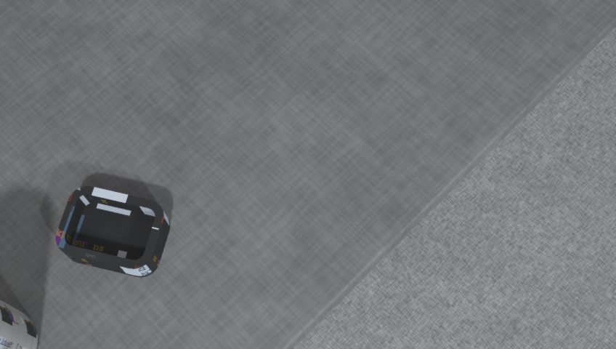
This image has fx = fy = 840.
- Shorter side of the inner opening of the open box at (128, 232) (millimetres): 43mm
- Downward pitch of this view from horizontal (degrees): 69°
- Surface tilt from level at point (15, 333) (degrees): 90°
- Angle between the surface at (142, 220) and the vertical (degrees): 90°
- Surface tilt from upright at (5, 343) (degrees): 0°
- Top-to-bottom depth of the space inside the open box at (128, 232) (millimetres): 20mm
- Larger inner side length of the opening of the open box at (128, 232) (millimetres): 64mm
